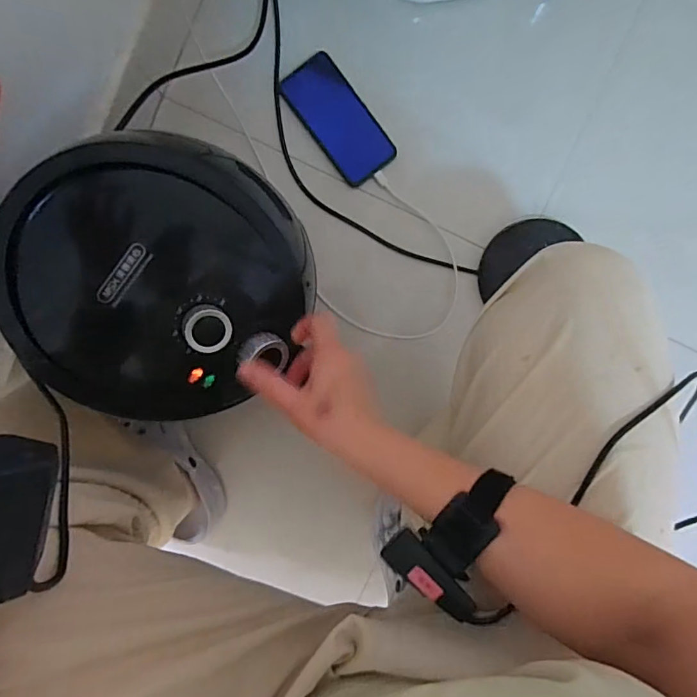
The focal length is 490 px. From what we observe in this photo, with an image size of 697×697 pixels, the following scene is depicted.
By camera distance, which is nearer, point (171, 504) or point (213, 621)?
point (213, 621)

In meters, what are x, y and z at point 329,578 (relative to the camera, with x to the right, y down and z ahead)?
(-0.024, 0.291, 0.619)

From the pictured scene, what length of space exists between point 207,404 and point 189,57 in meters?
0.45

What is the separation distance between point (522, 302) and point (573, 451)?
0.436ft

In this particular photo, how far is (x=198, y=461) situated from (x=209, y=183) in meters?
0.39

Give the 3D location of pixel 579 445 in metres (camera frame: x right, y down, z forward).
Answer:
(0.176, 0.074, 0.373)

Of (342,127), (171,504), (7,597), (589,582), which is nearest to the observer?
(7,597)

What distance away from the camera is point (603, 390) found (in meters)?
0.38

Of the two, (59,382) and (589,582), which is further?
(59,382)

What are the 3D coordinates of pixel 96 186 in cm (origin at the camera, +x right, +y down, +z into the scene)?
(-20.5, -13.2, 39.8)

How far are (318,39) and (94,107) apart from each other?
313 millimetres

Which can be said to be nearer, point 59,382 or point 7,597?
point 7,597

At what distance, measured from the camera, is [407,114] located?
0.70 m

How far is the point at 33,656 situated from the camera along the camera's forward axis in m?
0.26

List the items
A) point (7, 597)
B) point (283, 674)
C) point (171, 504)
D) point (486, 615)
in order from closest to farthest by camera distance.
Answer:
point (7, 597), point (486, 615), point (283, 674), point (171, 504)

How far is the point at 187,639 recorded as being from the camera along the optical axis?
325 millimetres

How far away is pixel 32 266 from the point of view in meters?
0.35

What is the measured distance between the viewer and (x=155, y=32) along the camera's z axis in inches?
22.04

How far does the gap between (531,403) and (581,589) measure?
147 millimetres

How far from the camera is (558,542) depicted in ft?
0.99

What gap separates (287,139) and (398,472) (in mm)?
486

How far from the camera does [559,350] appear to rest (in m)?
0.39

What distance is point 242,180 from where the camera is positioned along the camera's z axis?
423 millimetres
